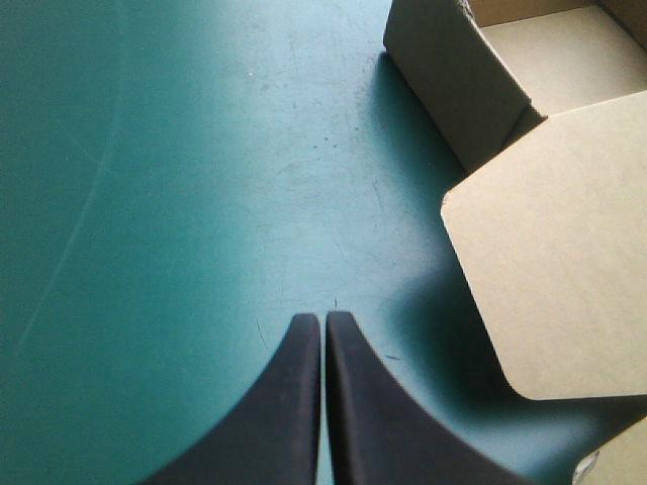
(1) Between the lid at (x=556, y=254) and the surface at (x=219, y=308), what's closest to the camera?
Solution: lid at (x=556, y=254)
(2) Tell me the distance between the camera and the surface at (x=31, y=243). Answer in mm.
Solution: 344
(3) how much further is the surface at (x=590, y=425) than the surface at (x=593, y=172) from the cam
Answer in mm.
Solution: 51
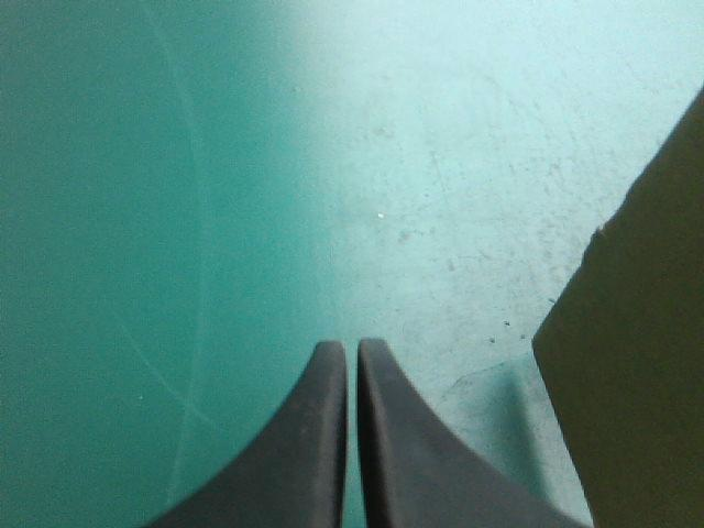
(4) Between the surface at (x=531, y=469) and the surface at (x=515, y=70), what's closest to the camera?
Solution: surface at (x=531, y=469)
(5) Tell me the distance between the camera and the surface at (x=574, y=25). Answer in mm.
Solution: 420
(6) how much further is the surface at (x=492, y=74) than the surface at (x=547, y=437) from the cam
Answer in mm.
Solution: 123
